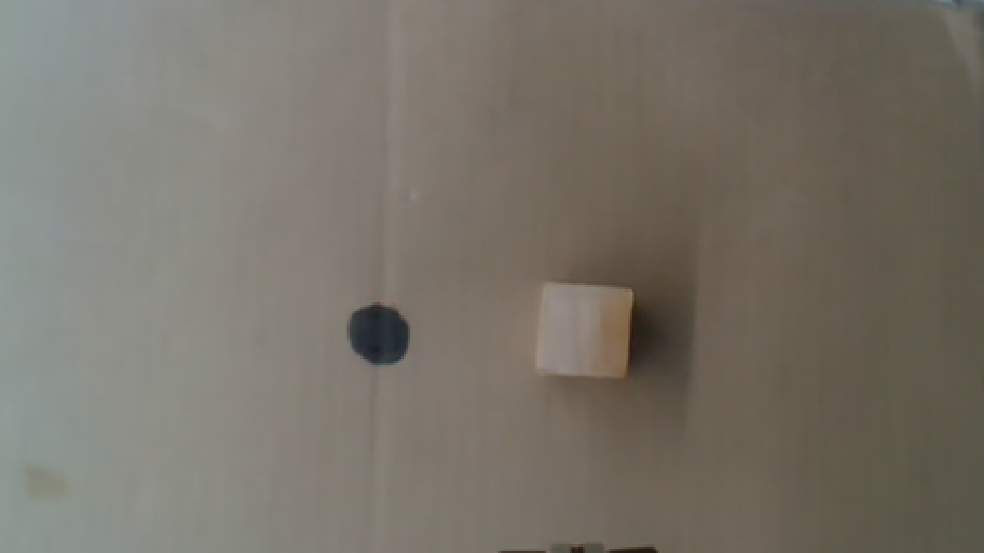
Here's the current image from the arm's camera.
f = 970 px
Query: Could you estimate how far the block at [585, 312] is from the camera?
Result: 32.0 centimetres
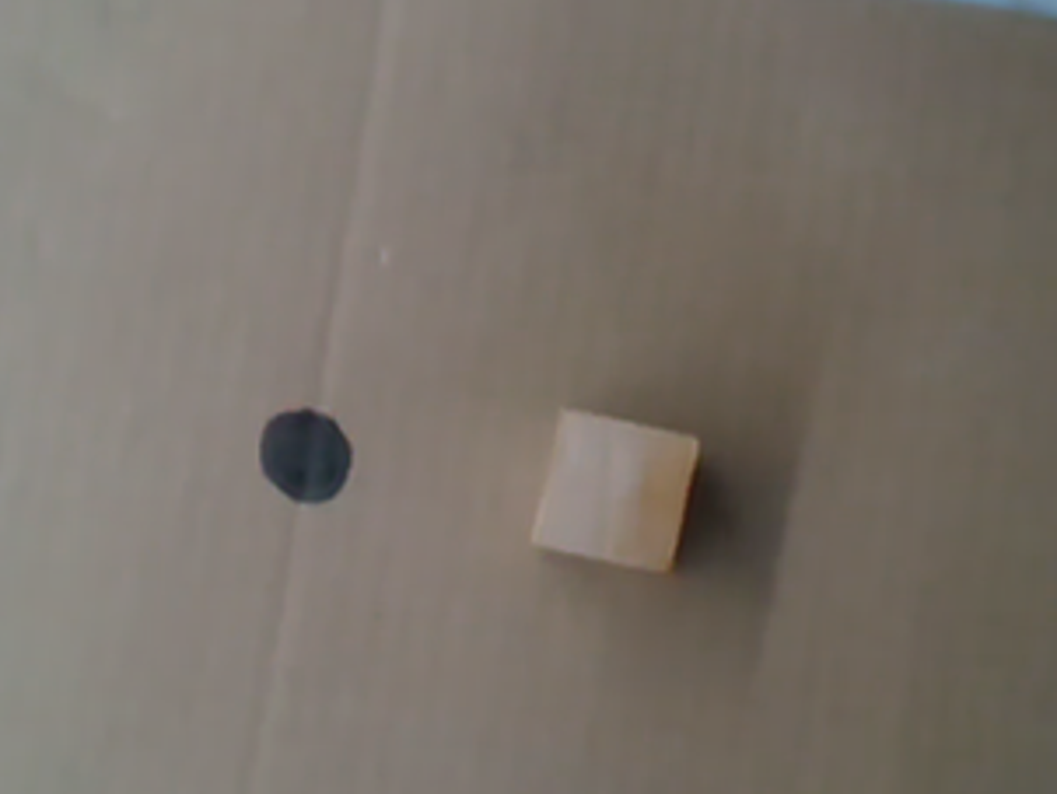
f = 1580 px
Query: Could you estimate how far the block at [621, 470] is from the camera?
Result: 35.1 centimetres
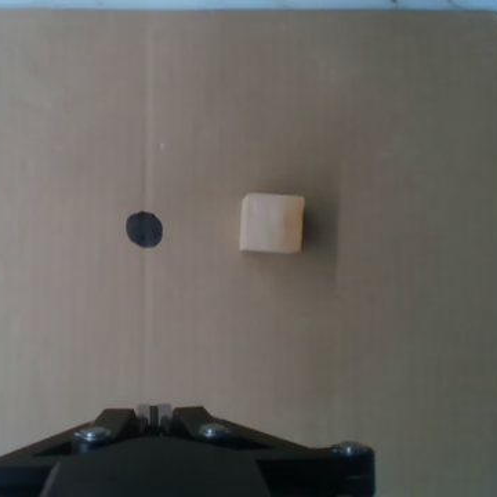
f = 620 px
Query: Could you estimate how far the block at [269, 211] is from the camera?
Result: 33.1 centimetres
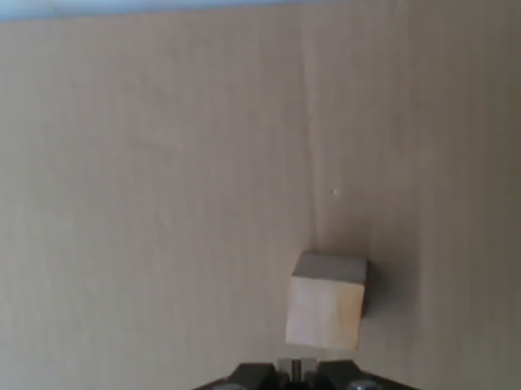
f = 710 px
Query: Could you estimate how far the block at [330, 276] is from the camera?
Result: 28.8 centimetres
